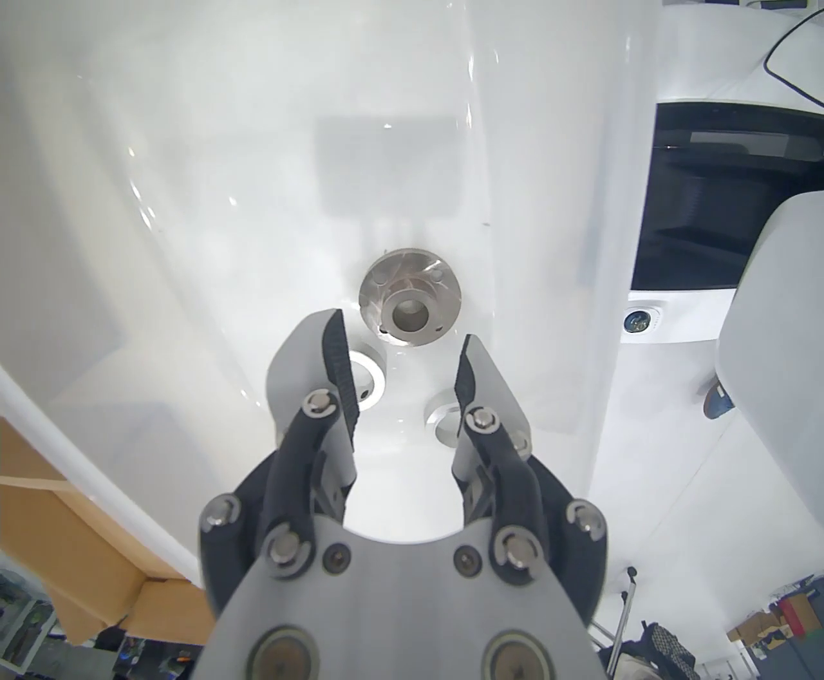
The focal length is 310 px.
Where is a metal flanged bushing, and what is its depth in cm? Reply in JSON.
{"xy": [410, 291], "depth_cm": 15.3}
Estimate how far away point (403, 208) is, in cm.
15.4
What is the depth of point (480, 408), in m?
0.094
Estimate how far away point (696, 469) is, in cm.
132.6
